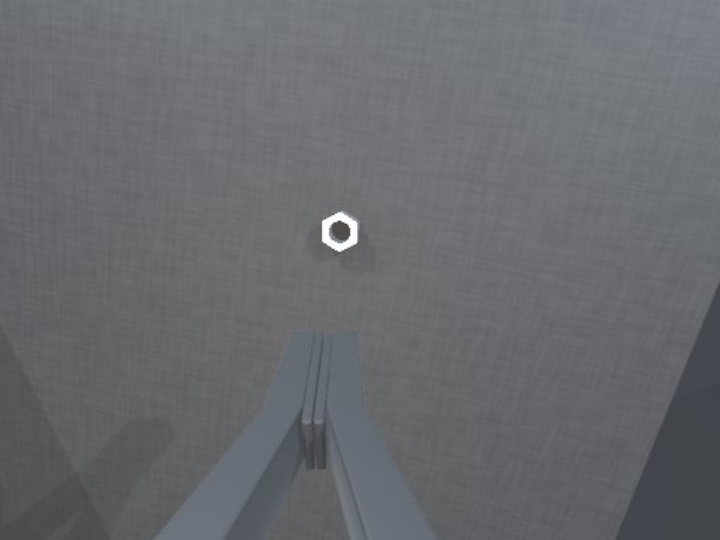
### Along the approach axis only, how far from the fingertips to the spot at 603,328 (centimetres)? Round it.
7 cm

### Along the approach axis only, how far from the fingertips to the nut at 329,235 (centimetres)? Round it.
9 cm

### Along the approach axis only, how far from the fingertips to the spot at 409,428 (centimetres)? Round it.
7 cm

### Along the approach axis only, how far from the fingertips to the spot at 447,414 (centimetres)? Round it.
7 cm

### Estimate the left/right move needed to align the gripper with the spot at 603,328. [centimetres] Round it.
right by 12 cm

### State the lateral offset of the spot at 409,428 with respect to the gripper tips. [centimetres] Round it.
right by 4 cm

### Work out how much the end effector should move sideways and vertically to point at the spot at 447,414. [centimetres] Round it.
right by 5 cm, down by 9 cm

